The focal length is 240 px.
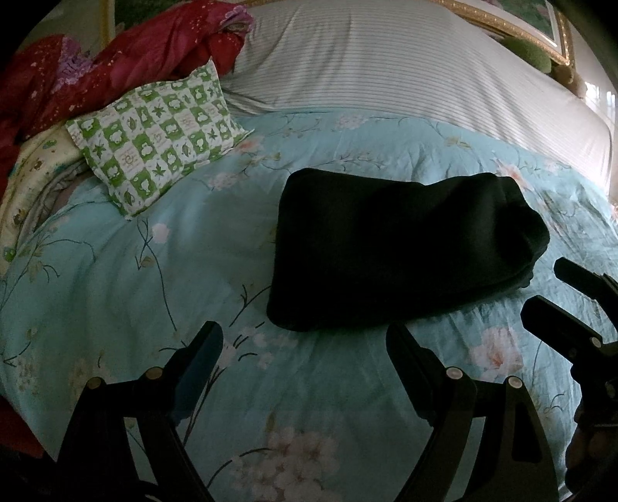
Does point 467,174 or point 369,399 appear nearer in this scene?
point 369,399

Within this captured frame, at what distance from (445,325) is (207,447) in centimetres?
20.7

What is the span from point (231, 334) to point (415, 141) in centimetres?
49.1

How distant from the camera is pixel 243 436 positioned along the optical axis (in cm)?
12.3

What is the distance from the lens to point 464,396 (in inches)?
2.51

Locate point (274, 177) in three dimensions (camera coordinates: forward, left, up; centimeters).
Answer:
(35.5, 4.8, 12.5)

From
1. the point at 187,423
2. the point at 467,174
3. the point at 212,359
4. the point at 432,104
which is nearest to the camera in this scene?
the point at 212,359

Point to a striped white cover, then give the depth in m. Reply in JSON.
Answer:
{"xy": [406, 65], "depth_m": 0.403}

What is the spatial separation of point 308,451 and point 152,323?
0.178 m

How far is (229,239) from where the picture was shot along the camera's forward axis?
0.872ft

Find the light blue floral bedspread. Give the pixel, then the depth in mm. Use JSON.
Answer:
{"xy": [162, 270], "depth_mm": 236}

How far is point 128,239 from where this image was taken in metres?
0.260

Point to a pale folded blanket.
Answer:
[30,173]

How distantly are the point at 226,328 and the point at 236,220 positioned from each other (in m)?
0.150

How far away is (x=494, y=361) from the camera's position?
0.453ft

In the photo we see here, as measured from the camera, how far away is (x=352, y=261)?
181 mm

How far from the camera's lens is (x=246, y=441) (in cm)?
12.0

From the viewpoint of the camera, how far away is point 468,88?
1.263 ft

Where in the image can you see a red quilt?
(115, 65)

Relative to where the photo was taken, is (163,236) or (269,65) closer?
(163,236)

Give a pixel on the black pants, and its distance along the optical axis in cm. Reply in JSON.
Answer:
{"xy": [398, 247], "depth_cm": 18.4}

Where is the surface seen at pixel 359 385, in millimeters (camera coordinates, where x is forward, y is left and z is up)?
(146, -37, -89)
